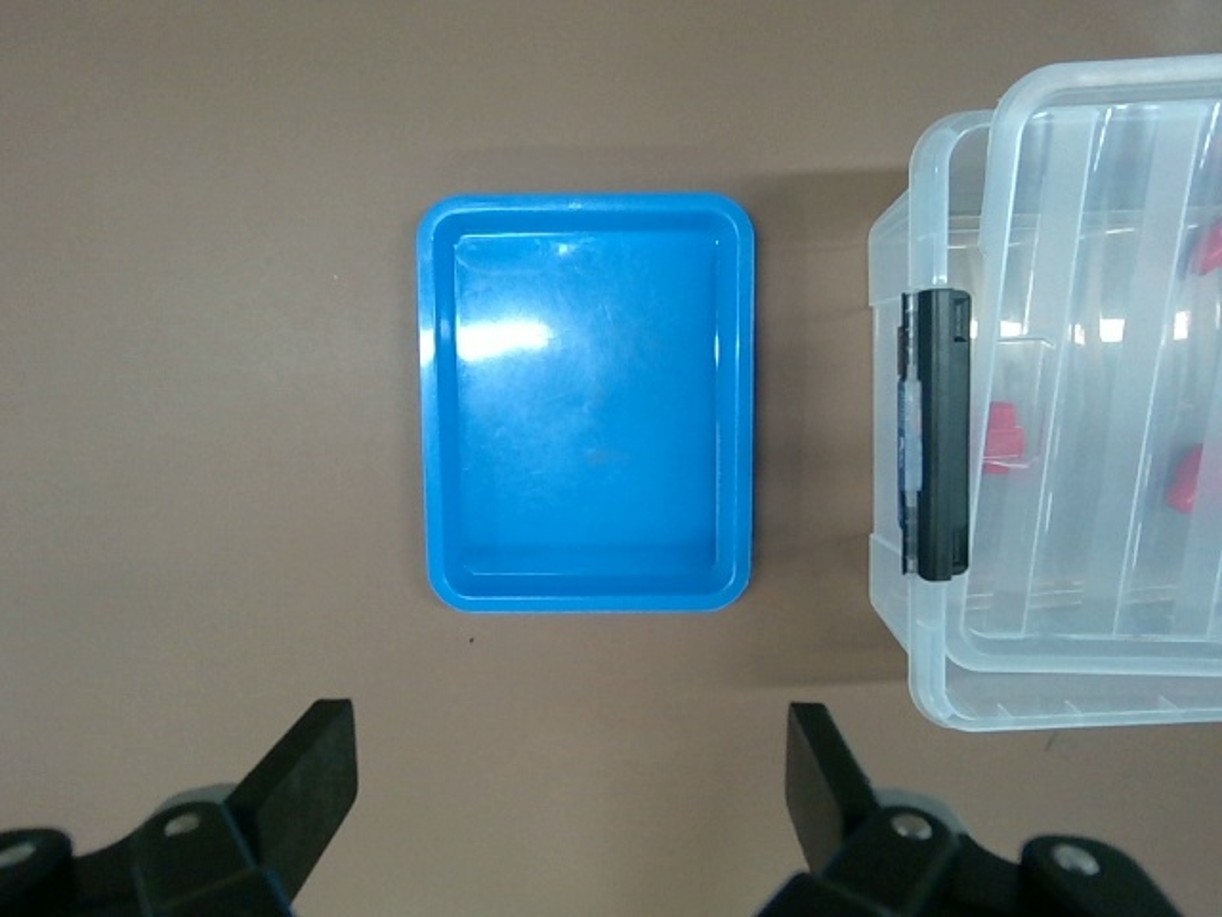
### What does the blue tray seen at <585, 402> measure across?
26.4 cm.

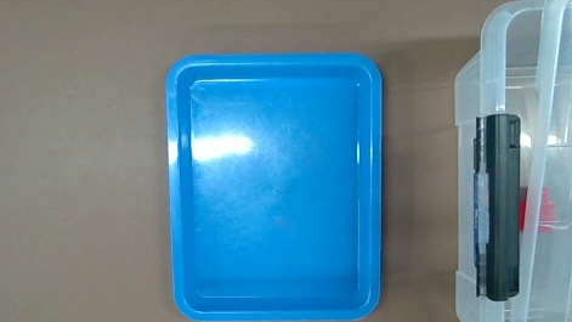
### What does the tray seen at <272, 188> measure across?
26.6 cm.

